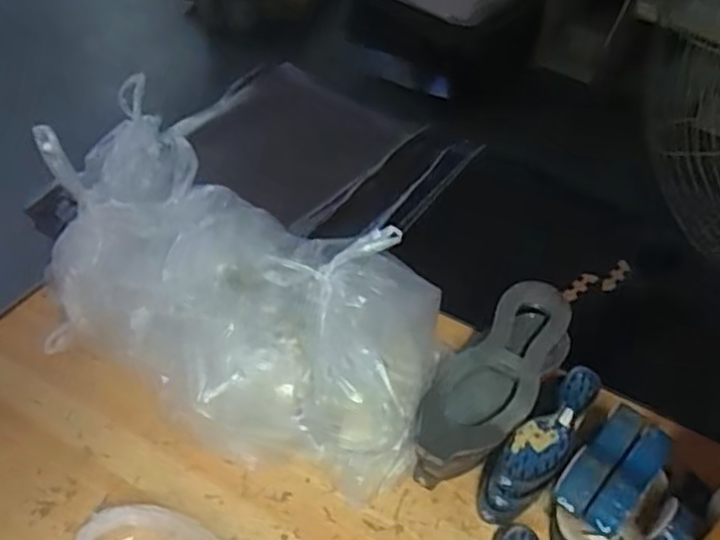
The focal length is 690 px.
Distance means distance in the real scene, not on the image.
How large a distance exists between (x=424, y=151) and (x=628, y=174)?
55.3 centimetres

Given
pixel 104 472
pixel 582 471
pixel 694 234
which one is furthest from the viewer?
pixel 694 234

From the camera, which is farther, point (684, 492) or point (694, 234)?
point (694, 234)

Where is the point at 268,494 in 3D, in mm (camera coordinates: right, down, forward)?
(-99, 245, 761)

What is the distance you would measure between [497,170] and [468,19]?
0.623 metres

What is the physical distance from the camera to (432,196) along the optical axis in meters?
1.951

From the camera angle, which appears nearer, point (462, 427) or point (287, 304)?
point (462, 427)

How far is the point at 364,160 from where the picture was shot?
2040 mm

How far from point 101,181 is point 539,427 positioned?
0.622 m

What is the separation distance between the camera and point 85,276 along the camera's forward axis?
801mm

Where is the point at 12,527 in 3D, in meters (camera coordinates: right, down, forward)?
(-0.352, 0.261, 0.720)

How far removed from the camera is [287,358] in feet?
2.656

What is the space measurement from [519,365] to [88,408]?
502 mm

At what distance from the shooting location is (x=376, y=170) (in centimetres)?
198.9

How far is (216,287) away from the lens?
792 millimetres

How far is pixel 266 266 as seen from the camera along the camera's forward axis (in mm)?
746

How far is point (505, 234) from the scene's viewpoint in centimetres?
192.4

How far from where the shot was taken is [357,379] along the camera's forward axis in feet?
2.502

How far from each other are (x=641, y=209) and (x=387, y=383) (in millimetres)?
1222

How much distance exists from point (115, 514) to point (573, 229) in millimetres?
1465

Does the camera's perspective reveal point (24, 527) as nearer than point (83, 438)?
Yes

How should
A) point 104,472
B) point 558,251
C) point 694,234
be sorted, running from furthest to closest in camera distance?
1. point 558,251
2. point 694,234
3. point 104,472

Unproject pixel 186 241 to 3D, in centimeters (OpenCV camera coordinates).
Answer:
(-19.6, -3.2, 79.4)
